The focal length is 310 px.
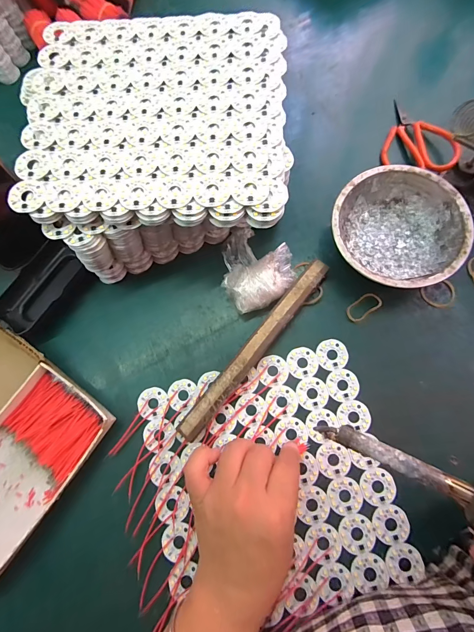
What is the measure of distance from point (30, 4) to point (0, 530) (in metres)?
0.620

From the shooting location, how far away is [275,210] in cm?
25.2

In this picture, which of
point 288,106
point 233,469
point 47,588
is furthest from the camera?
point 288,106

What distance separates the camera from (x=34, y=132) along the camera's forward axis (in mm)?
276

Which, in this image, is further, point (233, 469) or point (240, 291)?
point (240, 291)

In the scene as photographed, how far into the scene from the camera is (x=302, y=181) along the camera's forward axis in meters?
0.369

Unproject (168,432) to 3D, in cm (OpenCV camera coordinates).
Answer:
(-6.7, 11.3, 30.6)

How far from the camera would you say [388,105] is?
0.383 meters

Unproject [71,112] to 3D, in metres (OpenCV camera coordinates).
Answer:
(-0.147, -0.181, 0.280)

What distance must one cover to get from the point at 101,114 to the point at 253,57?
0.147 meters

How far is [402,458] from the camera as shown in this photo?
0.694ft

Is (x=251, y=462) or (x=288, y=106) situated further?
(x=288, y=106)

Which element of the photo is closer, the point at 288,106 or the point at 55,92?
the point at 55,92

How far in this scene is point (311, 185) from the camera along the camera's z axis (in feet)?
1.205

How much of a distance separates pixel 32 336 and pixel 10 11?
1.398 feet

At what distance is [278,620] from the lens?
26.1cm

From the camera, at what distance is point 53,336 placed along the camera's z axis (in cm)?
33.1

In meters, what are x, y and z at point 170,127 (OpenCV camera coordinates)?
(-0.057, -0.163, 0.272)

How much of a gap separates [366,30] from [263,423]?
0.509 m

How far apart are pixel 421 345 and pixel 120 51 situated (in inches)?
15.93

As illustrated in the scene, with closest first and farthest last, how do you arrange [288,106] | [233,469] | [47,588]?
[233,469] < [47,588] < [288,106]

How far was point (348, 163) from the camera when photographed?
1.229ft

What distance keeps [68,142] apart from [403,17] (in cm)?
55.0
